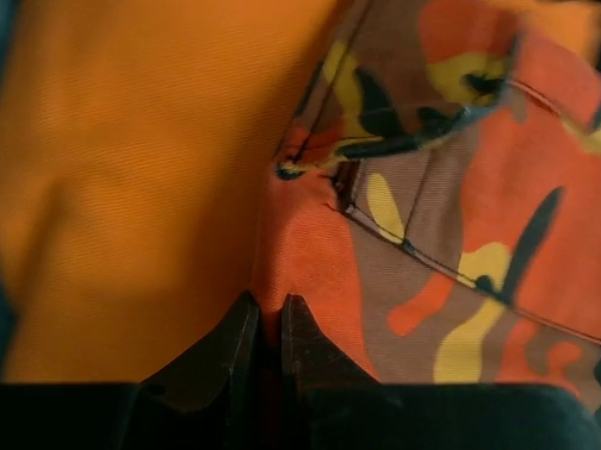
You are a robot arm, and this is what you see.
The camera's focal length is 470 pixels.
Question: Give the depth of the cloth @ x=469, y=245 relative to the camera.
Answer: 8.2 in

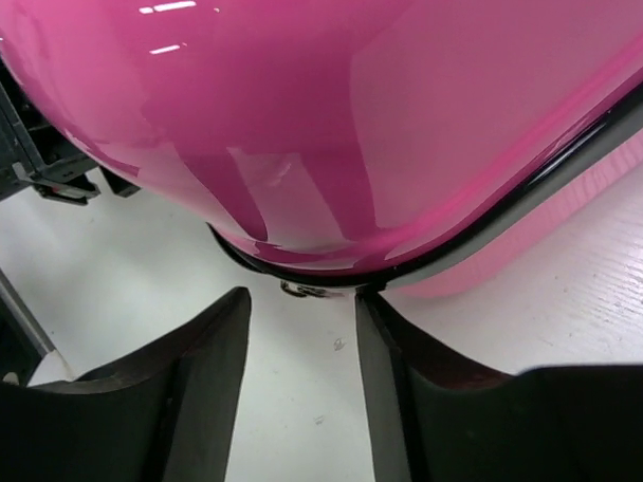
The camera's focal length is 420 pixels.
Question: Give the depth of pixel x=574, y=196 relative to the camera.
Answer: 8.5 in

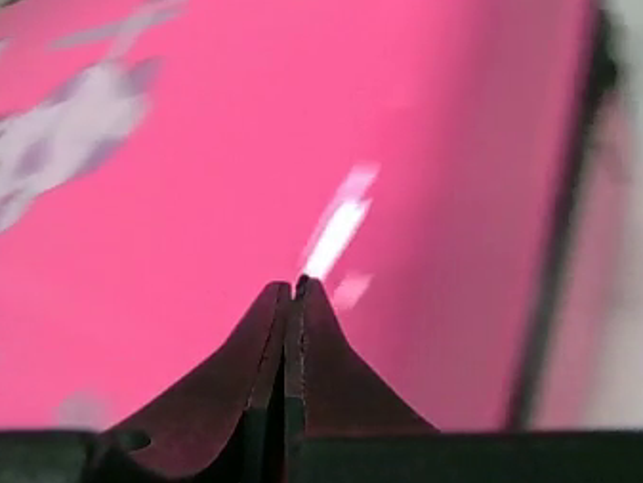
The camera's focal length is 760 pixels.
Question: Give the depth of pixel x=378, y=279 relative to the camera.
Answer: 8.1 in

